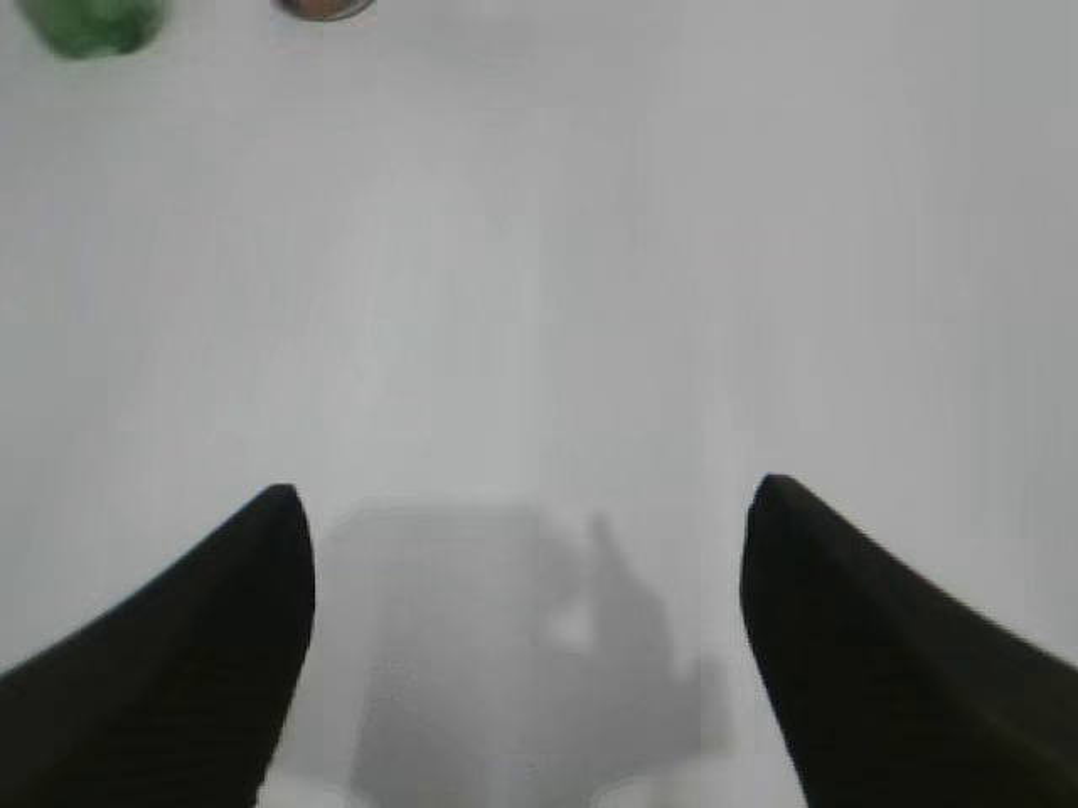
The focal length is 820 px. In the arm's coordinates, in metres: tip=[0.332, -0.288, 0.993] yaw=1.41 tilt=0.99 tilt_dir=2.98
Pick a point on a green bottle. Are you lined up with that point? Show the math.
Green bottle: pixel (80, 29)
Where the gripper would land if lowered vertically: (523, 737)
Gap right in the picture: about -0.211 m
Gap up in the picture: about 0.311 m
Picture right, in the arm's axes = (cos(yaw), sin(yaw)) = (cos(1.41), sin(1.41)) = (0.160, 0.987)
Picture up, in the arm's axes = (-sin(yaw), cos(yaw)) = (-0.987, 0.160)
Move = gap right * picture right + gap up * picture up = -0.211 * (0.160, 0.987) + 0.311 * (-0.987, 0.160) = (-0.341, -0.158) m
New position = tip + move = (0.332, -0.288) + (-0.341, -0.158) = (-0.009, -0.446) m
Length of the move = sqrt((-0.341)^2 + (-0.158)^2) = 0.376 m
Lined up (within 0.02 m)? 0.376 >= 0.02, so no
